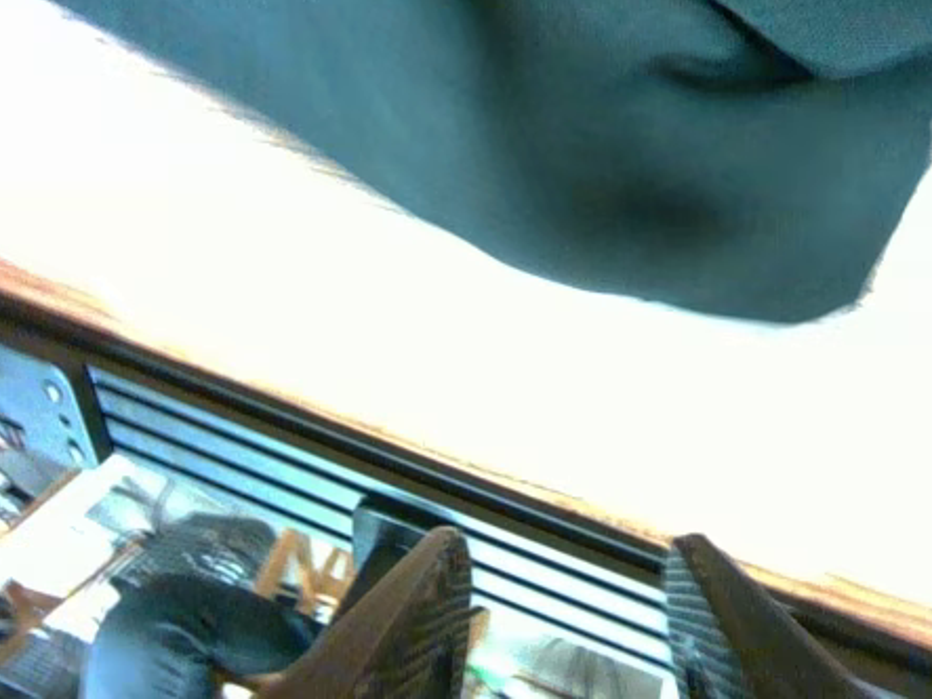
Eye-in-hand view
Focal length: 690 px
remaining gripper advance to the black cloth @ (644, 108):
11 centimetres
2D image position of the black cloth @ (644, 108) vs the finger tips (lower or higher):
higher
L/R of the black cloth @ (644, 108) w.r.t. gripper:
right
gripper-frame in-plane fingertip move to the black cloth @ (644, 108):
2 centimetres to the right / 5 centimetres up
